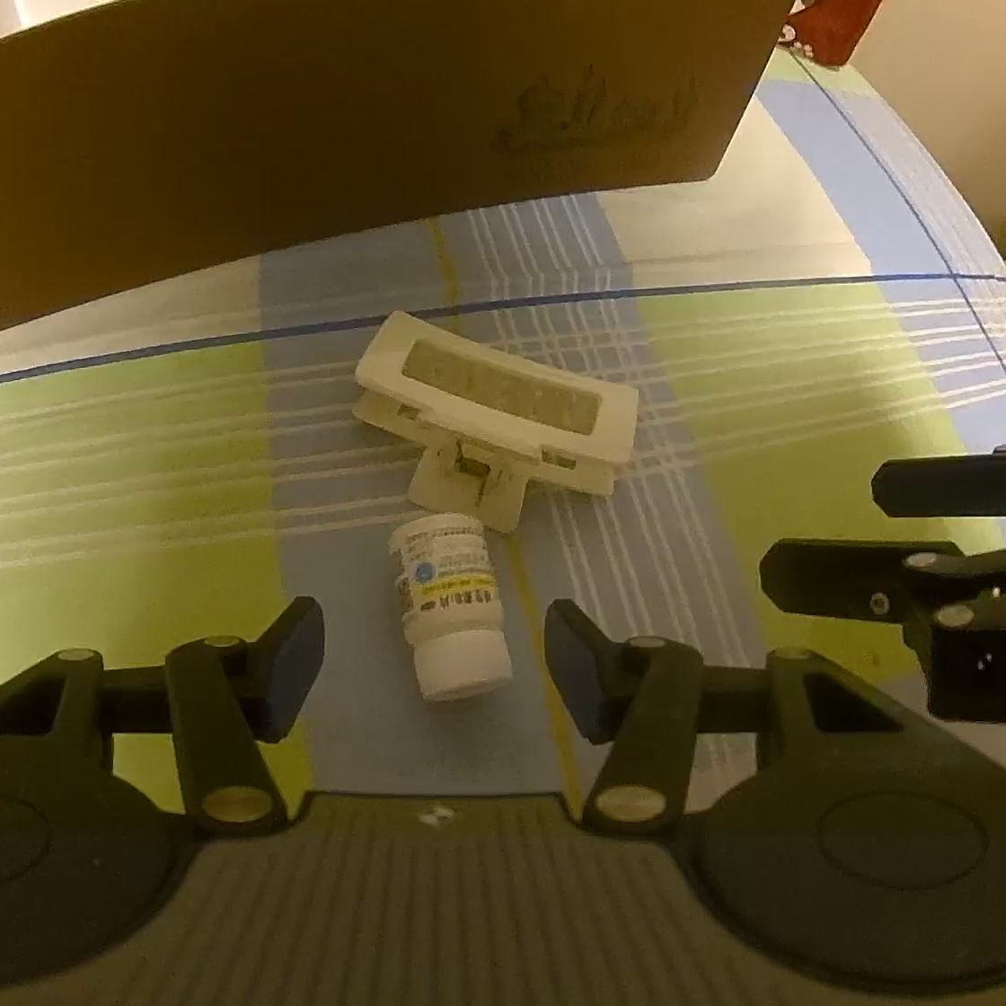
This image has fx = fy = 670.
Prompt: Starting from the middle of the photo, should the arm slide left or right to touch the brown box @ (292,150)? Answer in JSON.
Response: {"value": "left"}

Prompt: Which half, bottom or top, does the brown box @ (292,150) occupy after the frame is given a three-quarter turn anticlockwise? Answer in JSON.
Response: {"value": "top"}

